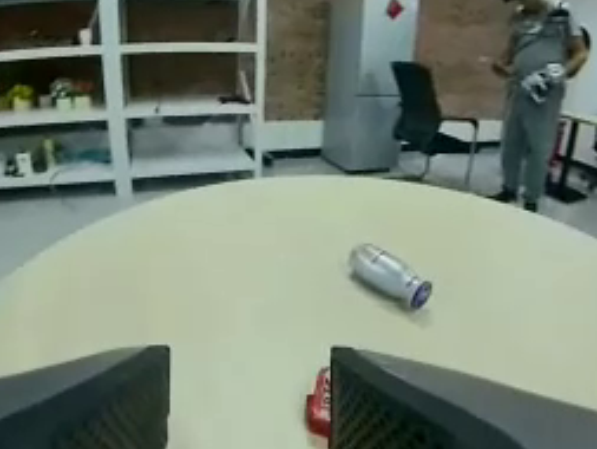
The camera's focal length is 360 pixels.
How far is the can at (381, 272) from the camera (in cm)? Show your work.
Real size: about 10.6 cm
Edge pixels: (349, 254), (427, 299)
Size in pixels = sqrt((427 - 349)^2 + (299 - 254)^2) = 90 px
Depth = focal length * real size / size in pixels = 360 * 10.6 / 90 = 42.4 cm
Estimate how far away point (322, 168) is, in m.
2.987
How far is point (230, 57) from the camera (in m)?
2.838
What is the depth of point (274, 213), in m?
0.606
